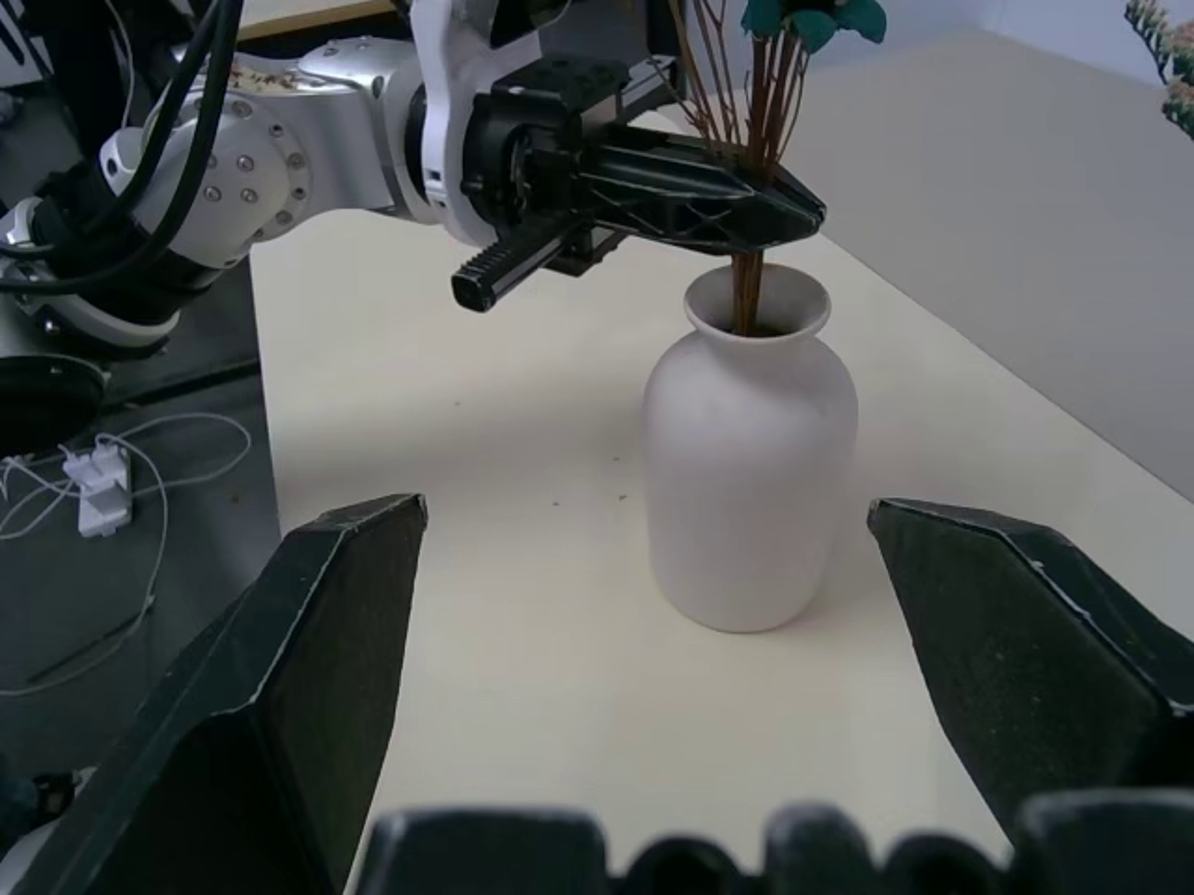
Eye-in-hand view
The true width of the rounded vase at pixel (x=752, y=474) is 0.075m.
